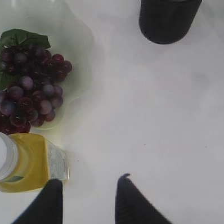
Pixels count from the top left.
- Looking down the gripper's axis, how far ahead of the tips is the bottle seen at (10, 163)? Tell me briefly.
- Close to 9 cm.
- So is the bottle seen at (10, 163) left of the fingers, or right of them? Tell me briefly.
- Left, that's it.
